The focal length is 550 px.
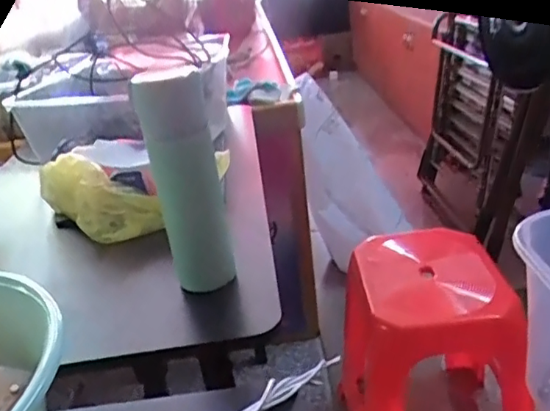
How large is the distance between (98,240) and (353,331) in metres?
0.732

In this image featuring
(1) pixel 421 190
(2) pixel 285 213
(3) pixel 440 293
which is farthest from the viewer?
(1) pixel 421 190

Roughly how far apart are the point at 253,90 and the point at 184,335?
3.310 ft

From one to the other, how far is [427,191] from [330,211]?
71.7 centimetres

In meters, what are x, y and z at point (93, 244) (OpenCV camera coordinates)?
(-0.256, 0.055, 0.783)

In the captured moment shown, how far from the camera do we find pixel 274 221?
1567 mm

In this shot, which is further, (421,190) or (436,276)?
(421,190)

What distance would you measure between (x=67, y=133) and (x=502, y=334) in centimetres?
81.8

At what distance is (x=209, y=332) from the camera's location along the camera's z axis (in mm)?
621

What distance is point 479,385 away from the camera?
137.1cm

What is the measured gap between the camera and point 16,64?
164.2 cm

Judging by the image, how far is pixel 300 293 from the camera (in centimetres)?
170.7

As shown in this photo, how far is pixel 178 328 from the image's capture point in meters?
0.622

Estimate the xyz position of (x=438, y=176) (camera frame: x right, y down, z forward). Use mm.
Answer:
(771, -137, 2606)

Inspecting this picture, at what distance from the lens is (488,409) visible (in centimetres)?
136.1

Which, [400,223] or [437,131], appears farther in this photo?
[437,131]

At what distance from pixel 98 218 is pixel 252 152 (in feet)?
1.185

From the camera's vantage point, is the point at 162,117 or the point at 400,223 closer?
the point at 162,117

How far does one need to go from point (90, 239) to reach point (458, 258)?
68.3 centimetres

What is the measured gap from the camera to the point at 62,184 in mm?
817

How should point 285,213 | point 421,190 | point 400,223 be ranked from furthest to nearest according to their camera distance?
point 421,190 → point 400,223 → point 285,213

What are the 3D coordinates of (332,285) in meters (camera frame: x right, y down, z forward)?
(0.209, 0.289, 2.000)

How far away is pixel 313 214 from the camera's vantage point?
2.030 m
